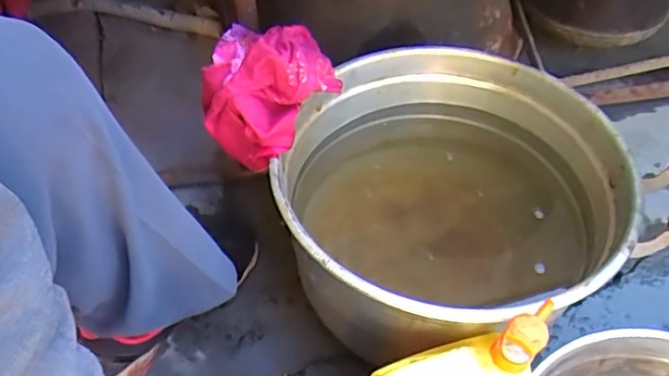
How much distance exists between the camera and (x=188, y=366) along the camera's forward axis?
0.676 m

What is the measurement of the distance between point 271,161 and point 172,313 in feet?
0.600

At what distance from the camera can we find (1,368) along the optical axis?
0.796 feet

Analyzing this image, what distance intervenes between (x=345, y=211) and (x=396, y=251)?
0.305 feet

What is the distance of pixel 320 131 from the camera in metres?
0.722

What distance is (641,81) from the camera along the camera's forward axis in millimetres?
1018

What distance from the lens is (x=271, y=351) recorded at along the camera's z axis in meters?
0.690

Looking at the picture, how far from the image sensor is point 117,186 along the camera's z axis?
0.377 meters

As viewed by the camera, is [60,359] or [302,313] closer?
[60,359]

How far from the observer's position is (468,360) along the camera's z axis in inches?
18.77

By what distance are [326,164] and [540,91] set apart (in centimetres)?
28.4

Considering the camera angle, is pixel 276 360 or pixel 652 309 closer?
pixel 276 360

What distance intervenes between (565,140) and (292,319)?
41.1 centimetres

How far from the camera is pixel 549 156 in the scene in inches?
29.67

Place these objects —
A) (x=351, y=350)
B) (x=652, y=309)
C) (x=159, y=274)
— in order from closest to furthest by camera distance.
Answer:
(x=159, y=274) < (x=351, y=350) < (x=652, y=309)

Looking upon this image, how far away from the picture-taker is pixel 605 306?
742mm

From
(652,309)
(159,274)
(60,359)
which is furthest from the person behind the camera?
(652,309)

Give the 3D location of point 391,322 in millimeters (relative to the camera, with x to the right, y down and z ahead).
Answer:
(55, 132, 550)

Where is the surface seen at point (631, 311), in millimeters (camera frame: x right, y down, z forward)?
(386, 161, 749)

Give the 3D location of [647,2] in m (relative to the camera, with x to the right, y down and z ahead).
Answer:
(0.510, -0.303, 0.945)

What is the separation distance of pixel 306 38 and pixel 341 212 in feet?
0.817

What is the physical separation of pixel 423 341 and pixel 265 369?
22.3cm
